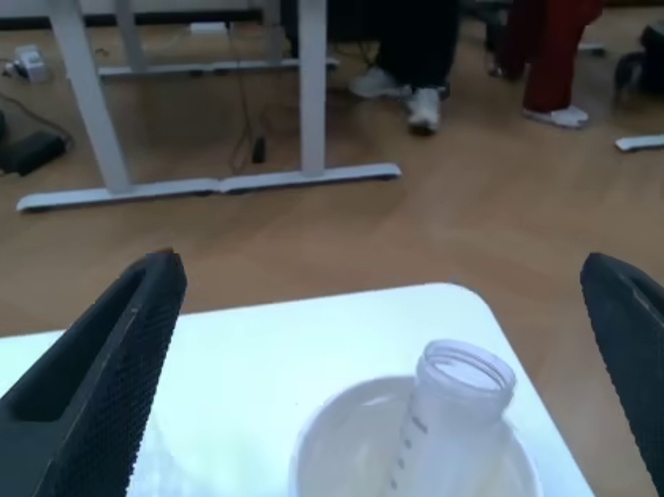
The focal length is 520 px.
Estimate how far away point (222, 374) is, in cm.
29.0
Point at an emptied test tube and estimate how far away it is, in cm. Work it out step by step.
Location: (463, 390)
Edge pixels: (400, 444), (484, 470)
Apparent span = sqrt((484 - 400)^2 + (470 - 444)^2) = 88 px
Physical span: about 2.9 cm
Distance from the camera = focal length * physical span / apparent span = 520 * 2.9 / 88 = 17.1 cm
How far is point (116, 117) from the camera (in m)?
1.963
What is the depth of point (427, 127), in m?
1.977
